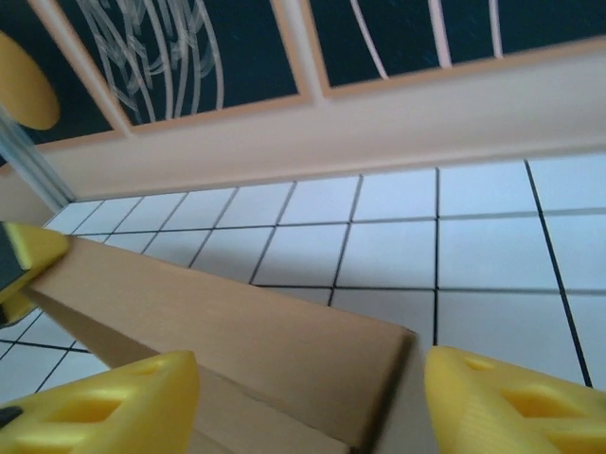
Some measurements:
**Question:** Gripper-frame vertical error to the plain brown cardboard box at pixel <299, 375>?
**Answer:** Down 3.9 cm

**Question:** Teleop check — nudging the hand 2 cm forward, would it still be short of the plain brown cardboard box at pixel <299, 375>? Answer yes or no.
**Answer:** Yes

